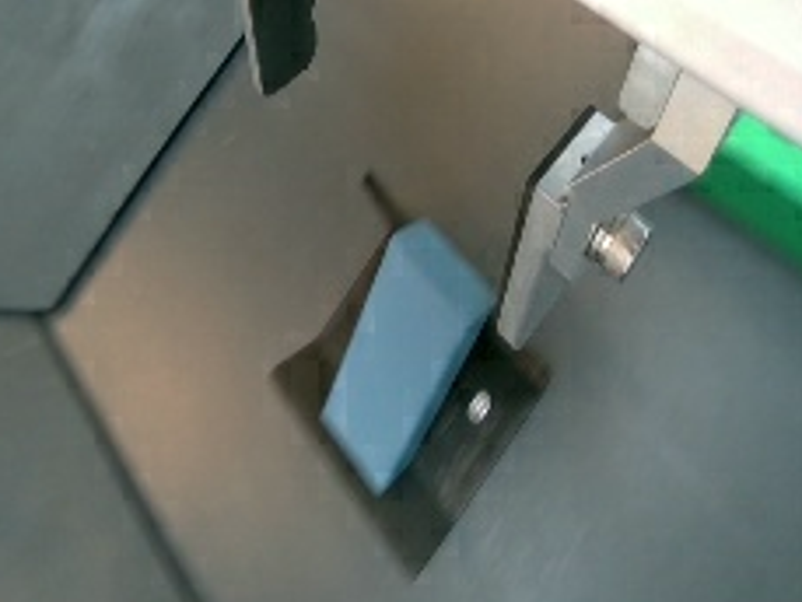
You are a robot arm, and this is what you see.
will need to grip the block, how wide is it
2.0 inches

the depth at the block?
10.1 inches

